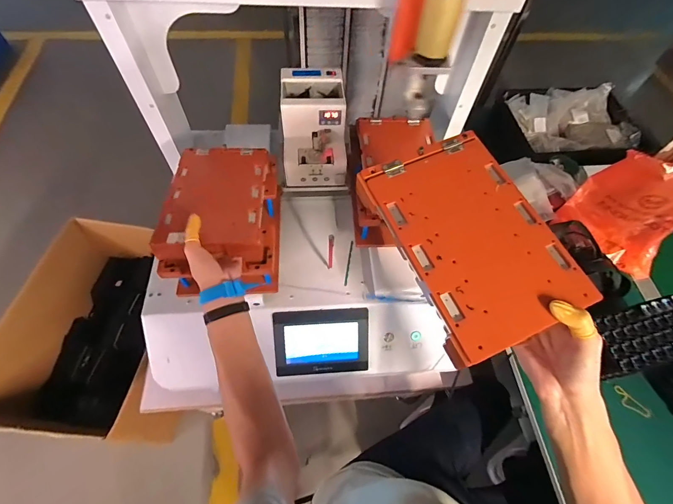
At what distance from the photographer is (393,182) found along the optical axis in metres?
0.406

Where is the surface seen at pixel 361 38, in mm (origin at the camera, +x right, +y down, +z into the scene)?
(99, -823, 1308)

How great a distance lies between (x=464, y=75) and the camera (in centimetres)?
69.9

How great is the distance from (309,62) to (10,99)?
1.556 metres

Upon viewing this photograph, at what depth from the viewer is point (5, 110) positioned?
1697mm

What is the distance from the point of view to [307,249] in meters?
0.763

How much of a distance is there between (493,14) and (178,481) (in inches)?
67.08

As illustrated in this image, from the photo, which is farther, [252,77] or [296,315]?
[252,77]

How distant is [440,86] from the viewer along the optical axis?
76.5 cm

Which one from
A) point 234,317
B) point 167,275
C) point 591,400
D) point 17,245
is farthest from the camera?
point 17,245

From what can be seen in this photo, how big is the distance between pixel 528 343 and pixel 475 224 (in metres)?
0.151

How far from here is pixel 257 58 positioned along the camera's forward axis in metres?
1.863

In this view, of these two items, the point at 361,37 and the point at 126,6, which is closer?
the point at 126,6

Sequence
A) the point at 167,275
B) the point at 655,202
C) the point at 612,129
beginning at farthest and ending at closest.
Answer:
the point at 612,129 > the point at 655,202 > the point at 167,275

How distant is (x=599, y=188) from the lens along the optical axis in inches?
27.43

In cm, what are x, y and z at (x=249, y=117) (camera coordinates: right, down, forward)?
(-49.9, -78.0, 197.1)

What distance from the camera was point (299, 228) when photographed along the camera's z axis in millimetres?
795

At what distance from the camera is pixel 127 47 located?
599 millimetres

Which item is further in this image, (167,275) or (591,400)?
(167,275)

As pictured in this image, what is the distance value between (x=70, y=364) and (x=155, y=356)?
0.672m

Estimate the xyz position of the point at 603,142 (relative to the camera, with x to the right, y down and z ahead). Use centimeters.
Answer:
(90.9, -37.0, 113.0)

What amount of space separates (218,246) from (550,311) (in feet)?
1.545

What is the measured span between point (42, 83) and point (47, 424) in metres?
1.681
